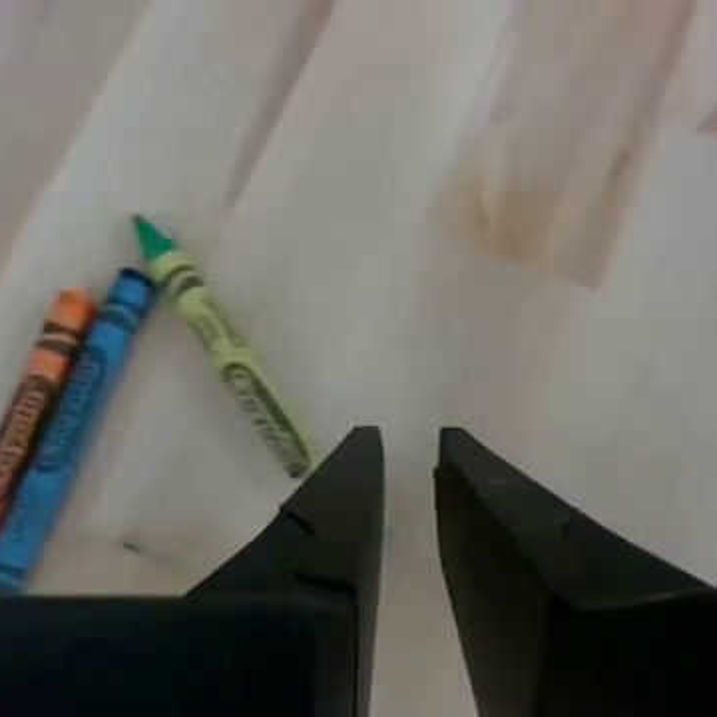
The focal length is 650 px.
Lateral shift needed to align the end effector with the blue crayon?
0.068 m to the left
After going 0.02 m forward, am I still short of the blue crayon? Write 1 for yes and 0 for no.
1
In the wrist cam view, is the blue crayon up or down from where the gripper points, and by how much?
0.003 m up
